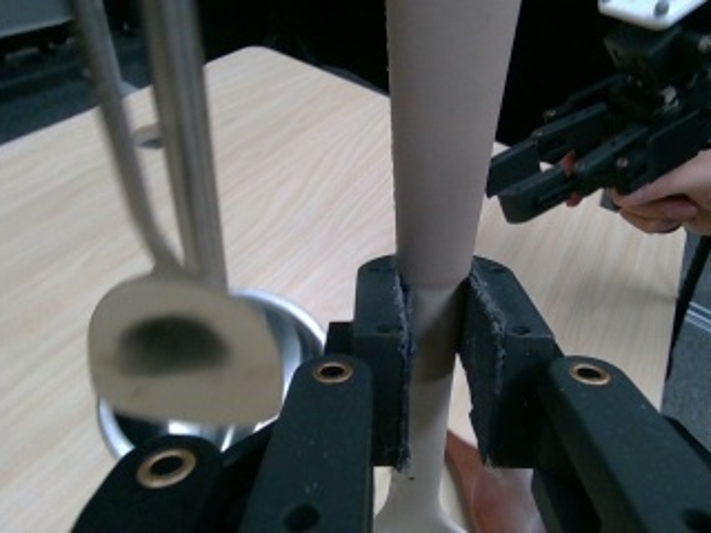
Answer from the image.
depth order the cream spoon near <441, 167> vs the blurred steel spoon near <185, 349> - farther ... blurred steel spoon
est. distance the cream spoon near <441, 167> to the spot at <127, 349> (m) ... 0.17
3D dist the blurred steel spoon near <185, 349> to the worktop near <18, 256> (m) ... 0.27
